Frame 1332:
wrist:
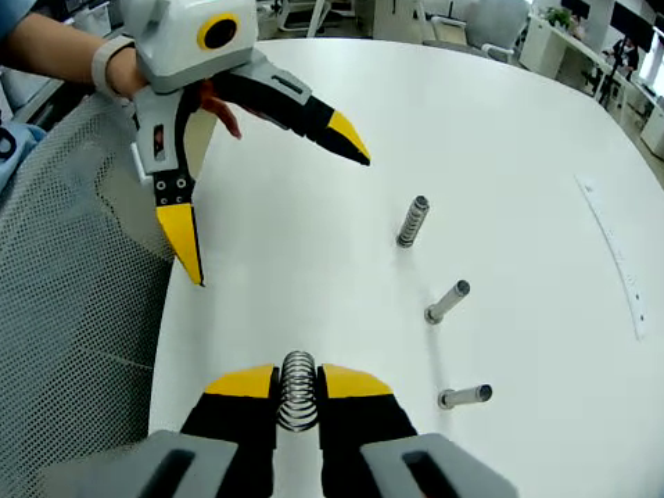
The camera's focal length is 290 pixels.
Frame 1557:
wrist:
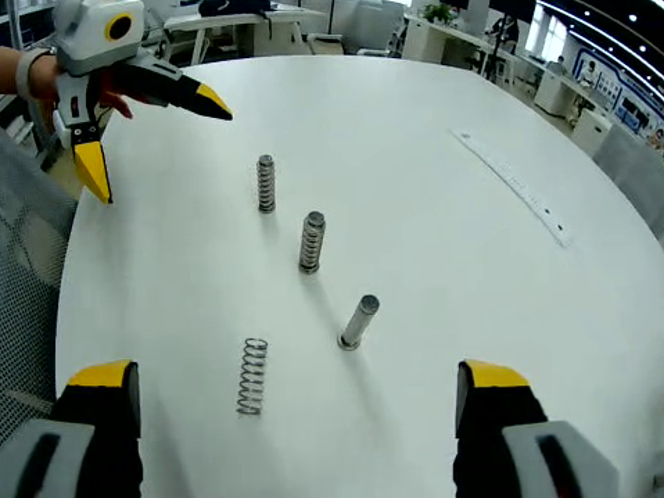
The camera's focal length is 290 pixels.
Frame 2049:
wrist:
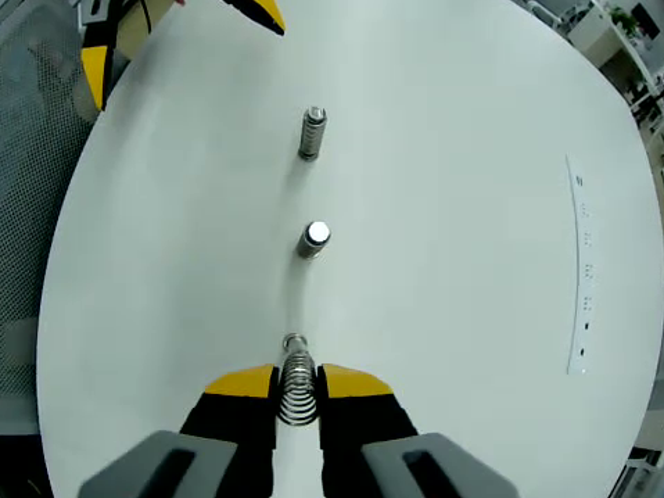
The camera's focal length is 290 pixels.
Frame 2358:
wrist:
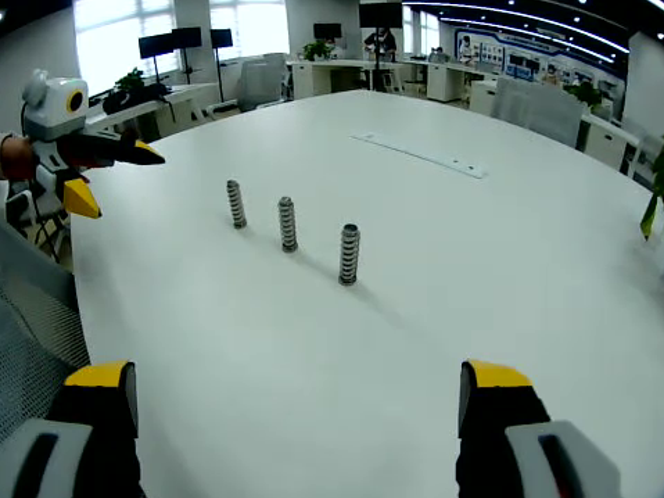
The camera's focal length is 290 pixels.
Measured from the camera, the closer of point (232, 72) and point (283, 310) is point (283, 310).
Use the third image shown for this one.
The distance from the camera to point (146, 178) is eight inches.
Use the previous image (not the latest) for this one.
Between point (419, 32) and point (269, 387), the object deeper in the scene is point (419, 32).
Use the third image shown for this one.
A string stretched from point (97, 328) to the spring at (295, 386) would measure eight inches.
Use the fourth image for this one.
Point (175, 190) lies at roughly seventeen inches from the camera.
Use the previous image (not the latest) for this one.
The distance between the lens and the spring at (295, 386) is four inches.
